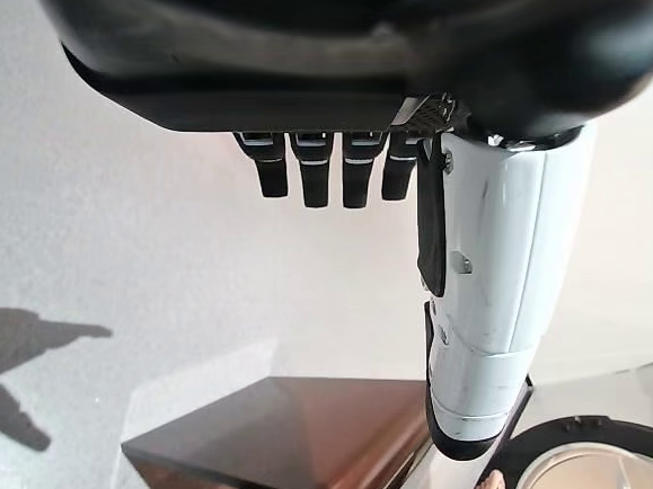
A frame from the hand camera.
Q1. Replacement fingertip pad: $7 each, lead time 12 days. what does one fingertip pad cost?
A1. One fingertip pad costs $7.

Q2. what is distance of the point @ column 292, row 437 to the camera
[cm] No need to be exact. Reply in plain English.
A2. Close to 39cm.

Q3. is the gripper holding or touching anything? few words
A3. Nothing that I can see

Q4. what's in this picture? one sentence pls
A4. A wrist view of a black and white robot hand with its fingers pointing down, with a brown flat-topped object below, a shadow on the pale surface at left, and part of a round item at bottom right.

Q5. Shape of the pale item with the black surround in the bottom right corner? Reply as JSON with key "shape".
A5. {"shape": "round"}

